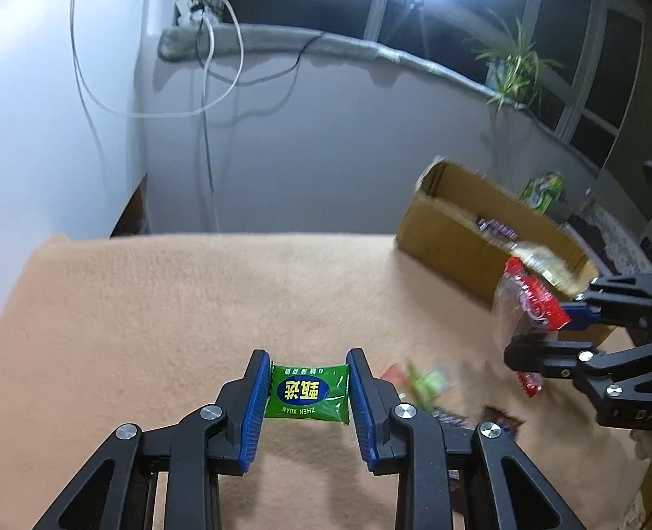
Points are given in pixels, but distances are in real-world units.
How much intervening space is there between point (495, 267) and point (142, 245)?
0.982 ft

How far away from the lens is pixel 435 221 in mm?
231

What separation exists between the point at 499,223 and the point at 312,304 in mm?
297

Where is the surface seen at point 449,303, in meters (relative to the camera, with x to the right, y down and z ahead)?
(0.108, 0.032, 0.234)

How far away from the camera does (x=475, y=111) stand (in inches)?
22.79

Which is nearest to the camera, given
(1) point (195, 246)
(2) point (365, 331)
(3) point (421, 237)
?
(2) point (365, 331)

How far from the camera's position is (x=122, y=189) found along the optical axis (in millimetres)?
412

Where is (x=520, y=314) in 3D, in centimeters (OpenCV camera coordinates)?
(10.7, 2.5, 13.0)

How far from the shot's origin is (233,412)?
7.4 centimetres

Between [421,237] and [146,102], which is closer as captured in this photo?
[421,237]

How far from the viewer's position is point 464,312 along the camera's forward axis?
230 mm

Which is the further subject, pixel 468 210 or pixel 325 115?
pixel 325 115

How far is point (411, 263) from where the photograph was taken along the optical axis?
261 mm

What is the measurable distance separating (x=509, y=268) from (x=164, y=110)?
2.030 ft

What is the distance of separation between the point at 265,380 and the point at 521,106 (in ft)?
2.910

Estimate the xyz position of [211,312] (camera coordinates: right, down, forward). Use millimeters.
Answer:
(-75, 31, 178)

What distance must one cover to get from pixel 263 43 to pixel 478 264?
1.688 feet

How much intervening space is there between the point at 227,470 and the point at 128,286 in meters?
0.170

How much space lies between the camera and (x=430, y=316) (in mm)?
218

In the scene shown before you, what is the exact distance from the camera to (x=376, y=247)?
265 millimetres

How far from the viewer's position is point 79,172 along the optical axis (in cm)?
25.8

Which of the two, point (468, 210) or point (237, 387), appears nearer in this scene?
point (237, 387)

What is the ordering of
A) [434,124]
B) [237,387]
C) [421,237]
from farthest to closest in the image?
[434,124]
[421,237]
[237,387]
